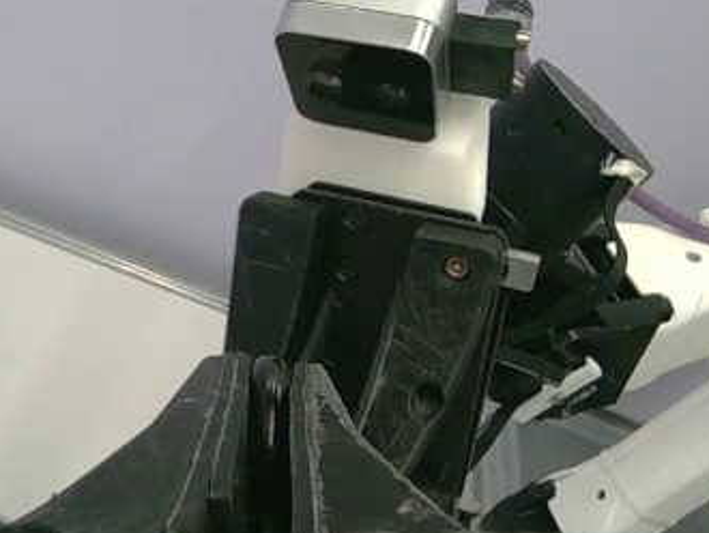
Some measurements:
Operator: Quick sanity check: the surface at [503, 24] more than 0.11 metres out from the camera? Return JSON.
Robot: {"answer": true}
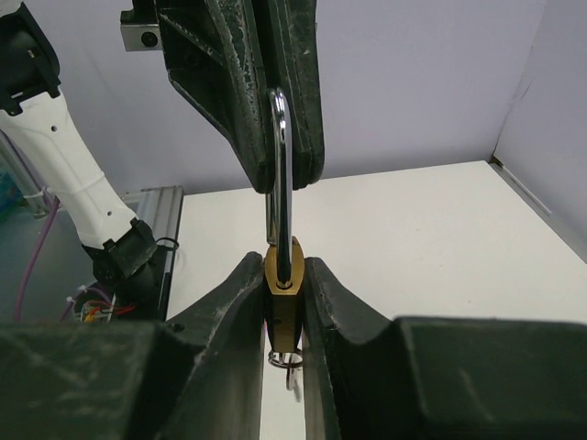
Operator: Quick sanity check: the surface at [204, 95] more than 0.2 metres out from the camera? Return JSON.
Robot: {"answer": false}
